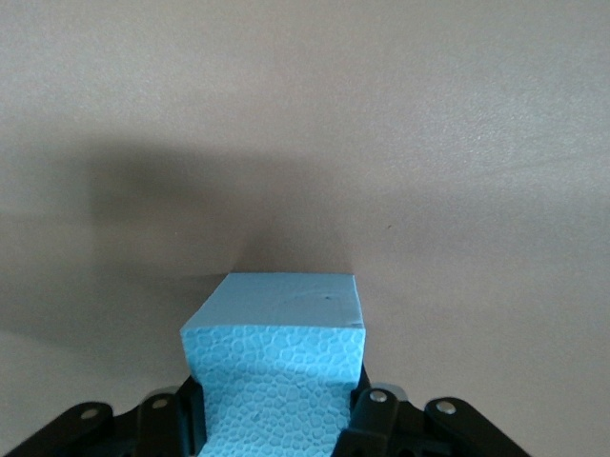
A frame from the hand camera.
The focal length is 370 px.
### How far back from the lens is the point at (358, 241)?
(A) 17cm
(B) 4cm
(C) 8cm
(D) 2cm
A

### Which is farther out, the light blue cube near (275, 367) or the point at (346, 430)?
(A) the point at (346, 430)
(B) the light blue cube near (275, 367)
B

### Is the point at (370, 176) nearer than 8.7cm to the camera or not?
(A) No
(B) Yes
A

